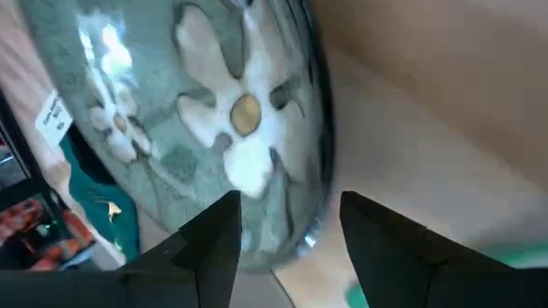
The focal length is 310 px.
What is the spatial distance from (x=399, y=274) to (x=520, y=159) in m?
0.042

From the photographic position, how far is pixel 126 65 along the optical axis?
6.66 inches

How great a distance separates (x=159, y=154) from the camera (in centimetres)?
19.6

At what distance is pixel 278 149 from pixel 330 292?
3.51 inches

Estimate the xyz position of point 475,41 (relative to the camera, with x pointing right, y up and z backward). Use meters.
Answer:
(0.046, 0.026, -0.071)

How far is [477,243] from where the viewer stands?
9.6 centimetres

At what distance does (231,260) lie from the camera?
0.086 metres

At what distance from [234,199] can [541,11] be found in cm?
8.5

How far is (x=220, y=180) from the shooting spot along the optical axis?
169 mm

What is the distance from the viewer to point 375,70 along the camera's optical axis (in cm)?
8.8

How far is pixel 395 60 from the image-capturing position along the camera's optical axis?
0.084 metres

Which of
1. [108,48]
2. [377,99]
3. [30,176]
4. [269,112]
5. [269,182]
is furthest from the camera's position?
[30,176]

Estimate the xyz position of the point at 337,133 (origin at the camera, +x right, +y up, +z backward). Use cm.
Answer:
(2.2, 0.7, -10.8)

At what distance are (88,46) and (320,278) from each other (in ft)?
0.633

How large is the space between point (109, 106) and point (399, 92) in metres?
0.189

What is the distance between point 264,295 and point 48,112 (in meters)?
0.263

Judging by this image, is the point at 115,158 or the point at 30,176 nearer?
the point at 115,158

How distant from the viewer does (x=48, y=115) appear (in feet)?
0.940

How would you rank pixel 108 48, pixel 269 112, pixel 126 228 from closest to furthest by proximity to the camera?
pixel 269 112
pixel 108 48
pixel 126 228

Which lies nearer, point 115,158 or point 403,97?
point 403,97

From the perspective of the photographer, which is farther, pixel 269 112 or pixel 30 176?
pixel 30 176

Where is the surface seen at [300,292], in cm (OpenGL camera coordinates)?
(1.6, -8.4, -18.6)

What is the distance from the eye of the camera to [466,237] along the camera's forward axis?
98mm
